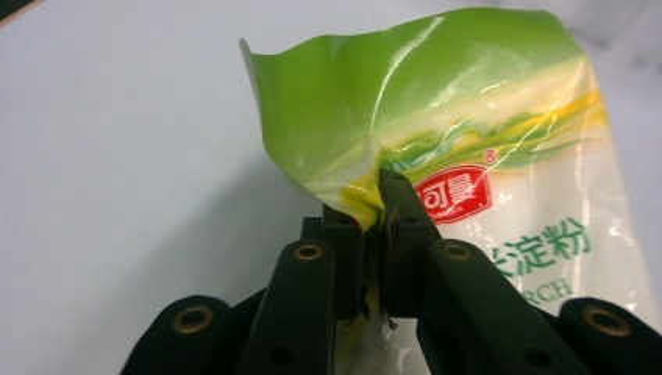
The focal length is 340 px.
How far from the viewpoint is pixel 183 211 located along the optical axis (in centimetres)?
17.7

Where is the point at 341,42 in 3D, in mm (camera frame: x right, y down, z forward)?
(3, -43, 101)

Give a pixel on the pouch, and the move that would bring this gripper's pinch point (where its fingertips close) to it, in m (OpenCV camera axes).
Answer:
(500, 147), offset (0.041, -0.019, -0.012)

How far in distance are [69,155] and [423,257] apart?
0.21 m

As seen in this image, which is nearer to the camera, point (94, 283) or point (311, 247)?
point (311, 247)

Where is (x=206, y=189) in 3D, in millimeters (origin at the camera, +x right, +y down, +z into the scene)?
(-67, 1, 182)

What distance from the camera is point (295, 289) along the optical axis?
6.2 cm

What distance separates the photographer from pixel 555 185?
100mm

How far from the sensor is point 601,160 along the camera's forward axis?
0.331ft

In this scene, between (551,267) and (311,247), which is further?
(551,267)

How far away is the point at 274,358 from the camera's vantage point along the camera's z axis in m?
0.05

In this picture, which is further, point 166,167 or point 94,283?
point 166,167

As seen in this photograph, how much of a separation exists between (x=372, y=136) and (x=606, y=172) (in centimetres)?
7.2

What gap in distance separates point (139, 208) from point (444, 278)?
0.547 feet

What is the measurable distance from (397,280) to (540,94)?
0.236 ft

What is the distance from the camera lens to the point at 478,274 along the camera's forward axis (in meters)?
0.07

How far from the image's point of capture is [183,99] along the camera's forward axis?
0.21 m

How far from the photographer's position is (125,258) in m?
0.17
